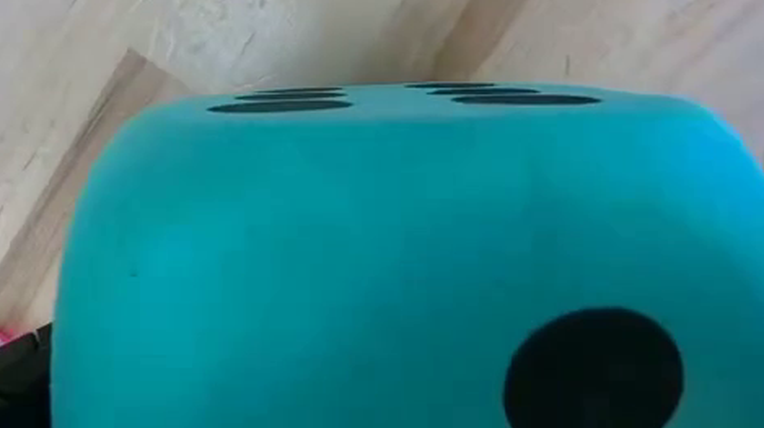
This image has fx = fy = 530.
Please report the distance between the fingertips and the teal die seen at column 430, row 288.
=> 2.4 inches
